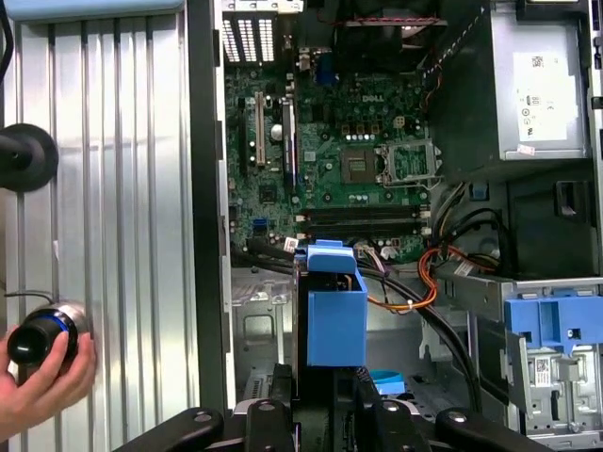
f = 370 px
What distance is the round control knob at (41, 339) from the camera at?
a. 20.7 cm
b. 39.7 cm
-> b
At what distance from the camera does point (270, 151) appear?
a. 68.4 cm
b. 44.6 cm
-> b
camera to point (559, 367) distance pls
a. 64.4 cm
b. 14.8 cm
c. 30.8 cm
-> c
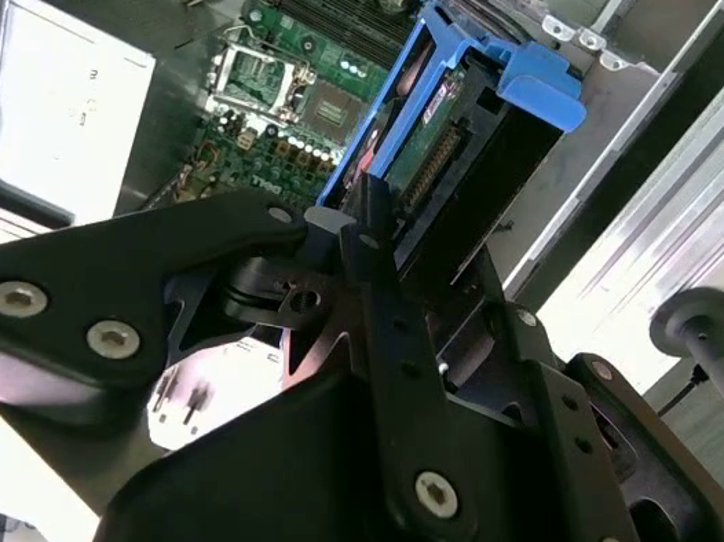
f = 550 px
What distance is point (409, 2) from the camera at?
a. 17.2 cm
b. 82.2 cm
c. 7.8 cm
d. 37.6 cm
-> d
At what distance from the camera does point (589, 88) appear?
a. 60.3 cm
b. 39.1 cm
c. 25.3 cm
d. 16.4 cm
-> b
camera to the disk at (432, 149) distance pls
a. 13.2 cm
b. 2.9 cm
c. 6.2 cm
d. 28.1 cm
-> a
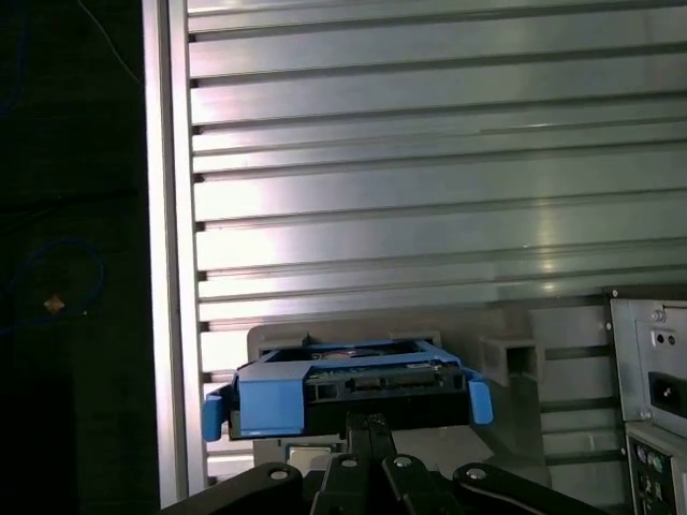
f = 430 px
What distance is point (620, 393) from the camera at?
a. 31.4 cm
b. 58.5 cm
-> a
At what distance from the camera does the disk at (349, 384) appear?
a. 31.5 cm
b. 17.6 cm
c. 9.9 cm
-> b
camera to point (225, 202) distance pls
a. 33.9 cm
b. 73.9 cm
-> a
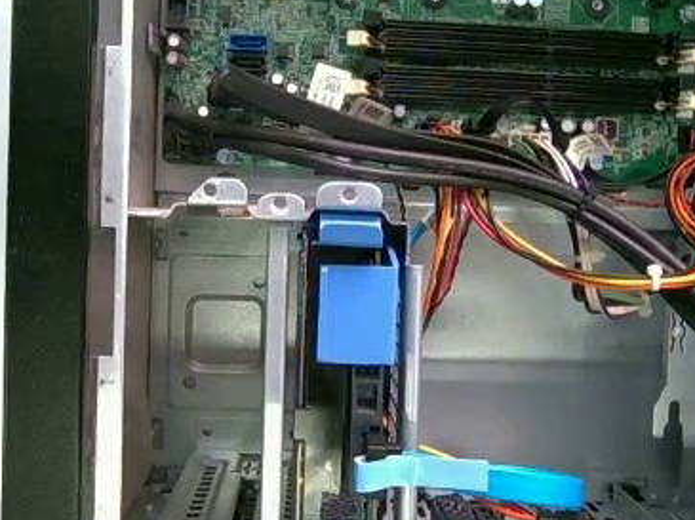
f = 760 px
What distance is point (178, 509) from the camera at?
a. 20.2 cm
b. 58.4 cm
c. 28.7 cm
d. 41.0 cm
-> c
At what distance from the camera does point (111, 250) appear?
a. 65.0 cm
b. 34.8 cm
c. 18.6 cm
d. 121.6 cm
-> c
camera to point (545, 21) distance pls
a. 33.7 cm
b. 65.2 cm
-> a
